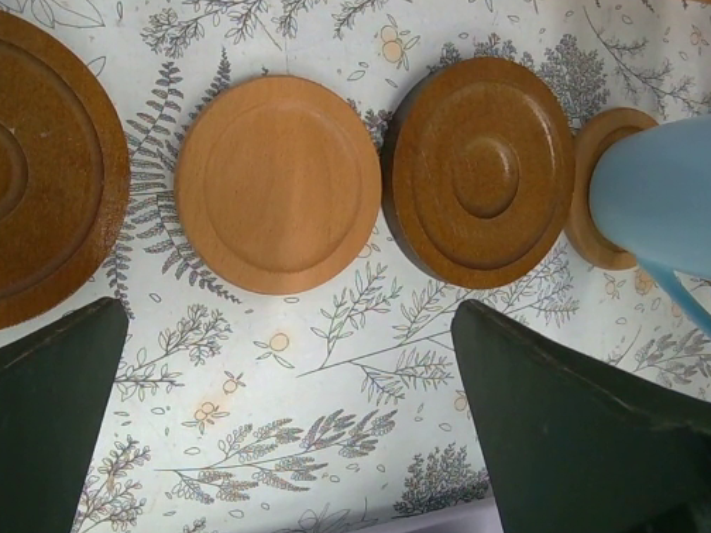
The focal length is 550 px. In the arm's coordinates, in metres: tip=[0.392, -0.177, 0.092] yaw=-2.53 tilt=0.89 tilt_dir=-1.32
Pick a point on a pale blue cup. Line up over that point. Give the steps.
Pale blue cup: pixel (669, 186)
Going straight down, the gripper lands at: (214, 278)
Error right in the picture ≈ 0.201 m
Error up in the picture ≈ 0.037 m
Picture right, in the arm's axes = (cos(yaw), sin(yaw)) = (cos(-2.53), sin(-2.53)) = (-0.819, -0.574)
Picture up, in the arm's axes = (-sin(yaw), cos(yaw)) = (0.574, -0.819)
Move = error right × picture right + error up × picture up = 0.201 × (-0.819, -0.574) + 0.037 × (0.574, -0.819) = (-0.143, -0.146) m
New position = tip + move = (0.392, -0.177) + (-0.143, -0.146) = (0.249, -0.323) m
Distance to move = √((-0.143)² + (-0.146)²) = 0.204 m
Lined up before moving (within 0.02 m)? 0.204 ≥ 0.02, so no
